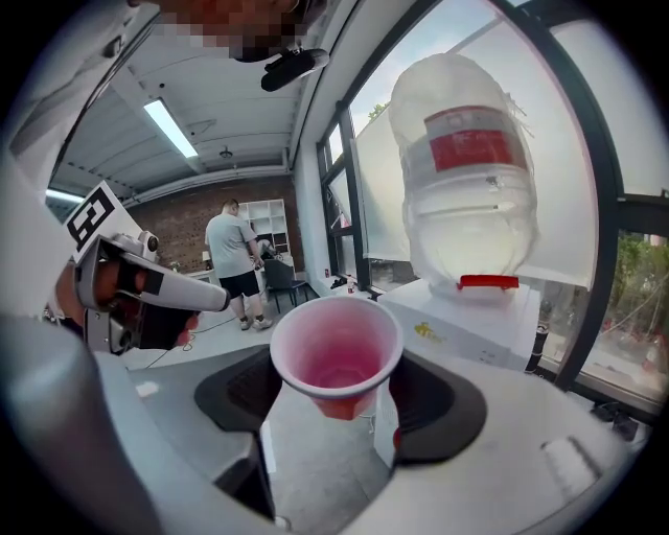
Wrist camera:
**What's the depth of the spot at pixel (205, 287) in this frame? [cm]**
11.5 centimetres

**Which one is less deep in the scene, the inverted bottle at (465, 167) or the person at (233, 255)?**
the inverted bottle

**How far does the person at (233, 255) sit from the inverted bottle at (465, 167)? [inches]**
70.8 inches

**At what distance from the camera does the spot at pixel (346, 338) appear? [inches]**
4.1 inches

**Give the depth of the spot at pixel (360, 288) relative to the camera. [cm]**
170.7 centimetres

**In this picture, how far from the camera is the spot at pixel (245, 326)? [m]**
1.814 metres

